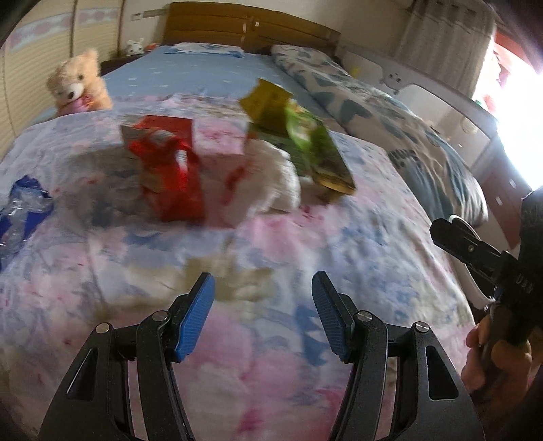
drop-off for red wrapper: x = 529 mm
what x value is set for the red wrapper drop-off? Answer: The red wrapper drop-off is set at x = 529 mm.
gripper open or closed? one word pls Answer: Open
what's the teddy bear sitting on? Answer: the floral cloth
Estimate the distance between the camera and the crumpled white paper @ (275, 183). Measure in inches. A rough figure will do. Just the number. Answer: 6
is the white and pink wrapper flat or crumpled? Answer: The white and pink wrapper is crumpled.
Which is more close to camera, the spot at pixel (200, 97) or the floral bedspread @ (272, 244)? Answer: floral bedspread @ (272, 244)
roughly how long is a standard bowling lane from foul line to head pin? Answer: about 18 m (60 ft)
